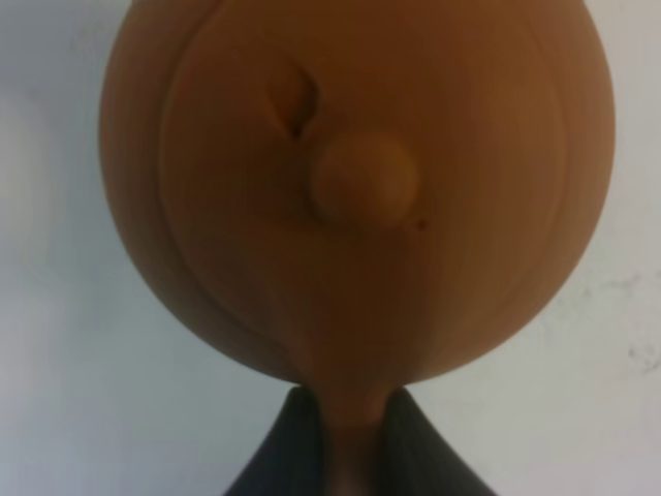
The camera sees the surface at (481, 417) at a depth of 21.9 cm.
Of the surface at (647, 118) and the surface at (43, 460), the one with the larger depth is the surface at (43, 460).
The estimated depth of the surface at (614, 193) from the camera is 19.1 cm.
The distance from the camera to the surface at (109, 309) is 21.4 cm.
